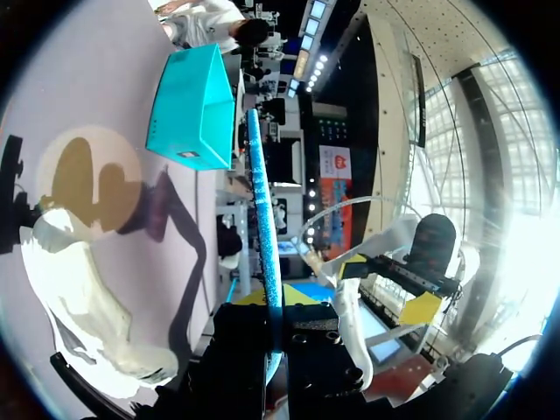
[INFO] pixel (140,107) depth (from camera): 0.9 feet
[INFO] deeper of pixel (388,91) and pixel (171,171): pixel (388,91)
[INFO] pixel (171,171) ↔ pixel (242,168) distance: 7.2 feet
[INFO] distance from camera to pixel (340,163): 20.1 feet
